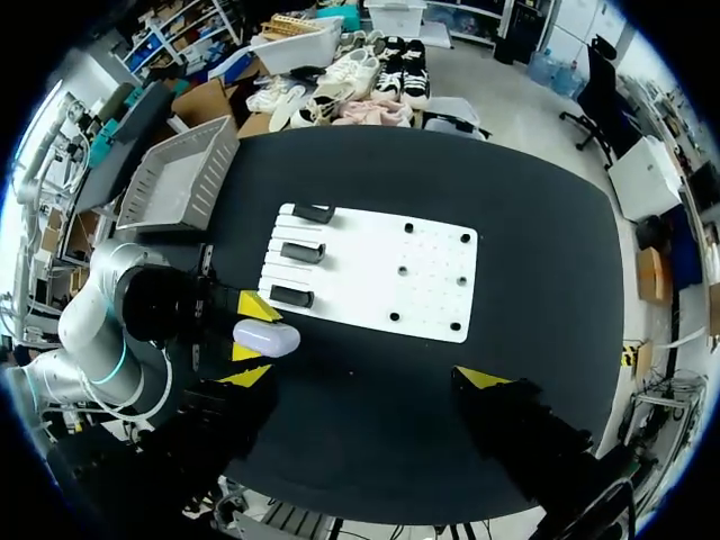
**Question:** Are the camera and the point at (353, 411) separated by more than 16 centimeters? Reply YES or NO.
**Answer:** YES

**Question:** need distance the point at (208, 199) to the point at (461, 203)
Roughly is fine.
**Answer:** 44 centimeters

**Question:** Let me know the depth of the point at (277, 143). Roughly is fine.
**Answer:** 39 centimeters

